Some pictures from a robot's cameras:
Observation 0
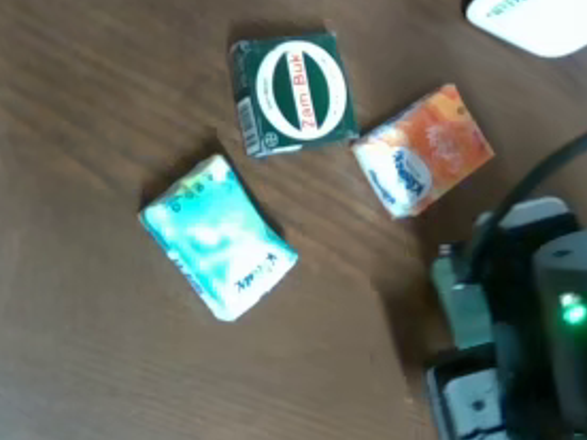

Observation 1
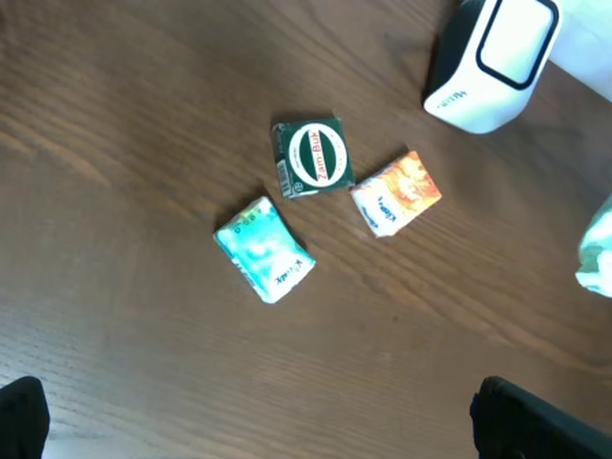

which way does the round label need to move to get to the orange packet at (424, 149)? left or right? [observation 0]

Right

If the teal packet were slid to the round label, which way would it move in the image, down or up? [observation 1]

Up

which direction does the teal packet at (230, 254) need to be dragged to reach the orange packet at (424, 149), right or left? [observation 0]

Right

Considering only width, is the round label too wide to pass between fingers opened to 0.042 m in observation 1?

Yes

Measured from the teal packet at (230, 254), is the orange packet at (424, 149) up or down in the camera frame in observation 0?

Up

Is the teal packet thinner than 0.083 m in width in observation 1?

Yes

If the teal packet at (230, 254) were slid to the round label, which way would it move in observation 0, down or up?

Up

